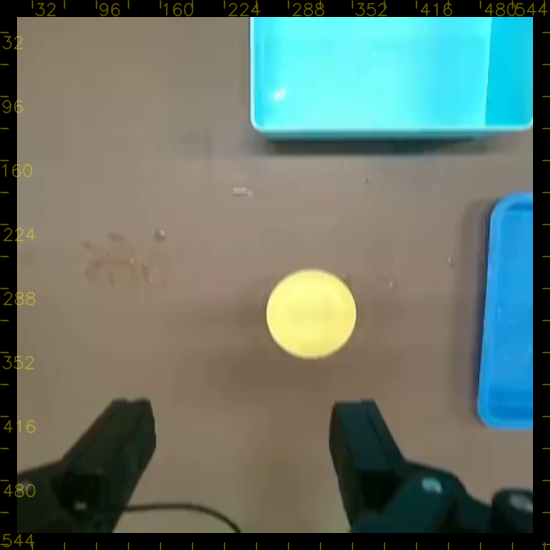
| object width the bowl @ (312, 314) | 4.7 inches |
